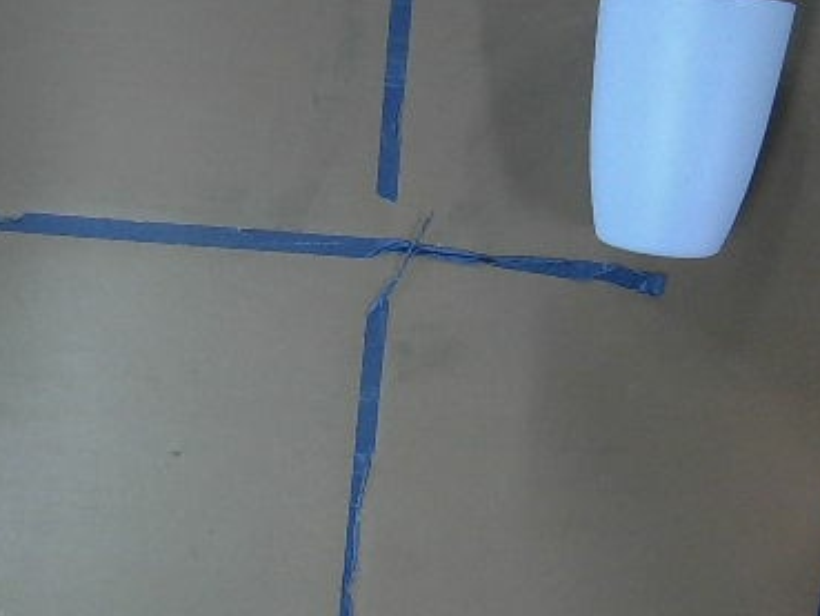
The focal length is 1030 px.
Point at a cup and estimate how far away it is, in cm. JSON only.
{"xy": [687, 58], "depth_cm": 41.1}
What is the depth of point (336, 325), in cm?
50.1
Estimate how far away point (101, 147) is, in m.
0.491
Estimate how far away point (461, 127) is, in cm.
48.6
